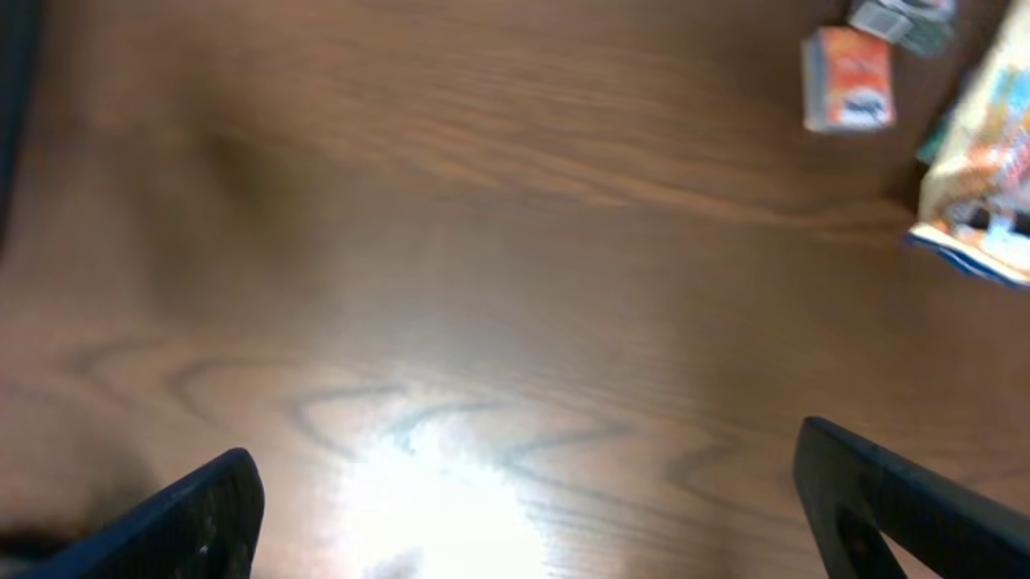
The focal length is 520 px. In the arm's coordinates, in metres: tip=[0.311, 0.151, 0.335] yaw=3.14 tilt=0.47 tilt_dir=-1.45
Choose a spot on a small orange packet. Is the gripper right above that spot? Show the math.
Small orange packet: at (848, 95)
Where the gripper would land: (538, 342)
Error right in the image ≈ 0.236 m
Error up in the image ≈ 0.192 m
Image right, in the arm's axes = (cos(yaw), sin(yaw)) = (cos(3.14), sin(3.14)) = (-1.000, 0.002)
Image up, in the arm's axes = (-sin(yaw), cos(yaw)) = (-0.002, -1.000)
Move = error right × image right + error up × image up = 0.236 × (-1.000, 0.002) + 0.192 × (-0.002, -1.000) = (-0.236, -0.192) m
New position = tip + move = (0.311, 0.151) + (-0.236, -0.192) = (0.075, -0.041) m
Distance to move = √((-0.236)² + (-0.192)²) = 0.304 m
Lined up (within 0.02 m)? 0.304 ≥ 0.02, so no
